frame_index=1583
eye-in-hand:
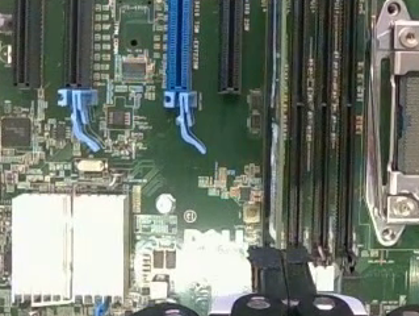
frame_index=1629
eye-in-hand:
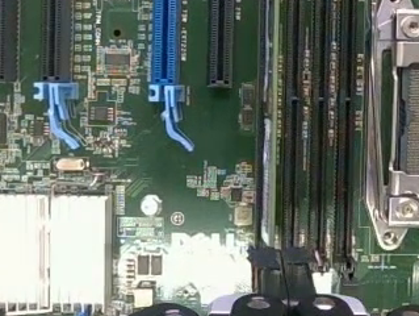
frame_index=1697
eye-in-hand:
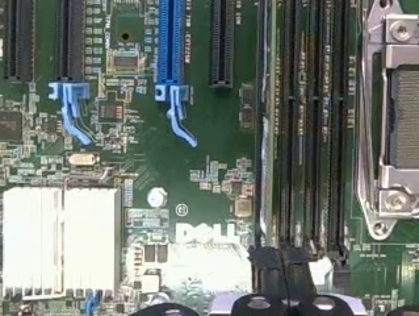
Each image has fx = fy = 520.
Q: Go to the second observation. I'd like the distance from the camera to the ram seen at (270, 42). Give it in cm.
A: around 19.5 centimeters
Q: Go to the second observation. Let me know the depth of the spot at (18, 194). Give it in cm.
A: around 20.9 centimeters
